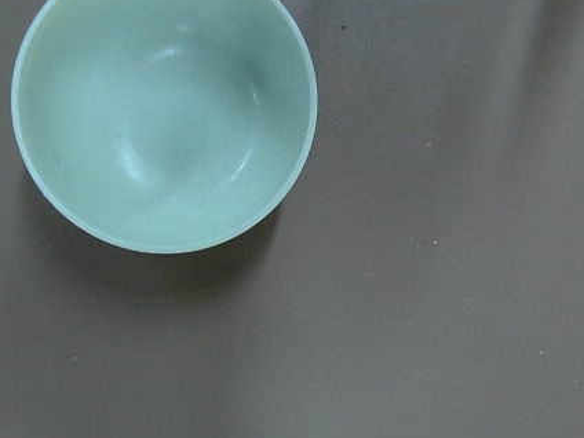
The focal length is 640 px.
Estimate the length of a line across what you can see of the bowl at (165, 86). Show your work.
Actual size ≈ 13.4 cm
Opposite edges: (11, 101), (316, 101)
Size in the image = 316 − 11 = 305 px
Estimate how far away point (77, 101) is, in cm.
31.7
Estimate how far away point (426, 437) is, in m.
0.342
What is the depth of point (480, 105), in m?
0.343
